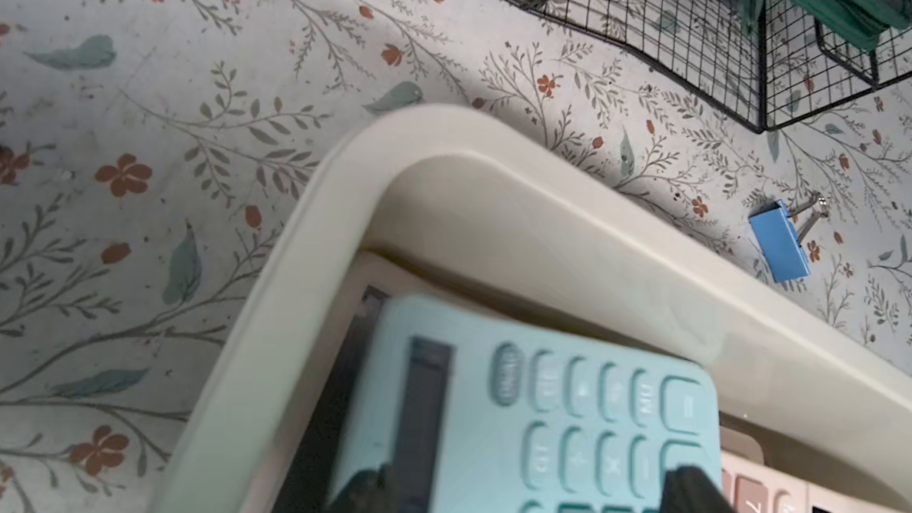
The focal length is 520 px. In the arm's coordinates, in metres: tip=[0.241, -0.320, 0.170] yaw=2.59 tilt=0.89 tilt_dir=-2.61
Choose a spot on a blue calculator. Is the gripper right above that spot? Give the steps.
Blue calculator: at (529, 430)
Going straight down, the gripper lands at: (437, 460)
Error right in the image ≈ 0.026 m
Error up in the image ≈ 0.005 m
Image right, in the arm's axes = (cos(yaw), sin(yaw)) = (cos(2.59), sin(2.59)) = (-0.852, 0.524)
Image up, in the arm's axes = (-sin(yaw), cos(yaw)) = (-0.524, -0.852)
Move = error right × image right + error up × image up = 0.026 × (-0.852, 0.524) + 0.005 × (-0.524, -0.852) = (-0.025, 0.009) m
Target = tip + move = (0.241, -0.320) + (-0.025, 0.009) = (0.216, -0.311) m
Length of the move = √((-0.025)² + 0.009²) = 0.027 m
Lined up (within 0.02 m)? 0.027 ≥ 0.02, so no
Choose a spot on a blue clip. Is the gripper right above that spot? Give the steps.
Blue clip: at (780, 241)
Going straight down, the gripper lands at: (437, 460)
Error right in the image ≈ 0.297 m
Error up in the image ≈ 0.102 m
Image right, in the arm's axes = (cos(yaw), sin(yaw)) = (cos(2.59), sin(2.59)) = (-0.852, 0.524)
Image up, in the arm's axes = (-sin(yaw), cos(yaw)) = (-0.524, -0.852)
Move = error right × image right + error up × image up = 0.297 × (-0.852, 0.524) + 0.102 × (-0.524, -0.852) = (-0.306, 0.069) m
Target = tip + move = (0.241, -0.320) + (-0.306, 0.069) = (-0.065, -0.251) m
Length of the move = √((-0.306)² + 0.069²) = 0.314 m
Lined up (within 0.02 m)? 0.314 ≥ 0.02, so no
